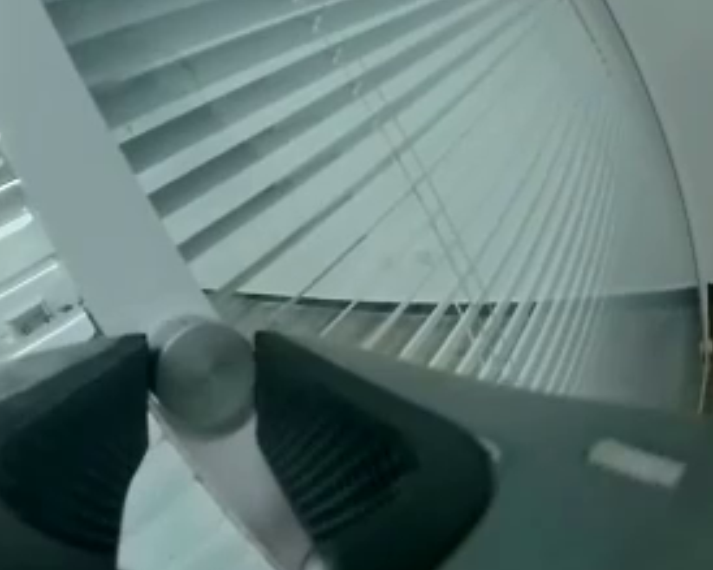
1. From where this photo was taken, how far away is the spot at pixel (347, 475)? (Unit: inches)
3.3 in
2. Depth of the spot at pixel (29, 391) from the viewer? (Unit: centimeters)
5.5 cm
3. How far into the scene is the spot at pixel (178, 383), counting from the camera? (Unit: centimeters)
10.2 cm
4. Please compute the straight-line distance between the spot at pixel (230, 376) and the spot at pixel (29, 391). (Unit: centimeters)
5.7 cm
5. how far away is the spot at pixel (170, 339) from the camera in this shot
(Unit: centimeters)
9.9 cm
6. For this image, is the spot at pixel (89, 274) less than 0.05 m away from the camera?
no
